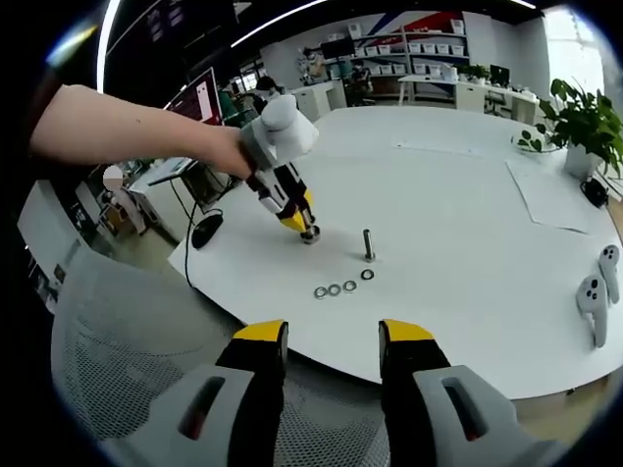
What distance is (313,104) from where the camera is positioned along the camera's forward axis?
3.165 metres

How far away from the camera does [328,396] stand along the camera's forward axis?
7.43 inches

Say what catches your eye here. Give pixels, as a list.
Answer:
- mesh chair [125,360]
- potted plant [586,120]

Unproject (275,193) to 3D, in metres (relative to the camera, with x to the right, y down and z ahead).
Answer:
(-0.049, -0.053, 0.272)

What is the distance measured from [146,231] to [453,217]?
4.048 metres

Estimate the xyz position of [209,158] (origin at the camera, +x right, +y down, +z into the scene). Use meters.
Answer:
(-0.128, -0.092, 0.223)

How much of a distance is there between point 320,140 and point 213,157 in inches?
23.72

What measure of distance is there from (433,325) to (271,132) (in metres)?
0.295

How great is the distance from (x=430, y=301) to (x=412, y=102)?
4840mm

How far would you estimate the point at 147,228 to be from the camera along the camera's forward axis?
9.479ft

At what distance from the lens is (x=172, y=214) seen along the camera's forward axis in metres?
1.831

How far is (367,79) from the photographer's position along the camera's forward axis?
12.250 feet

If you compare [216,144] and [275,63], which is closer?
[216,144]

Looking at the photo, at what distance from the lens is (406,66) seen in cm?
335.2

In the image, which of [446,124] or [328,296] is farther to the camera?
[446,124]

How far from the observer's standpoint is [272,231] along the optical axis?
1.412 feet

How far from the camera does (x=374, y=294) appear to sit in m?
0.268

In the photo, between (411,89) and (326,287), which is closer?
(326,287)
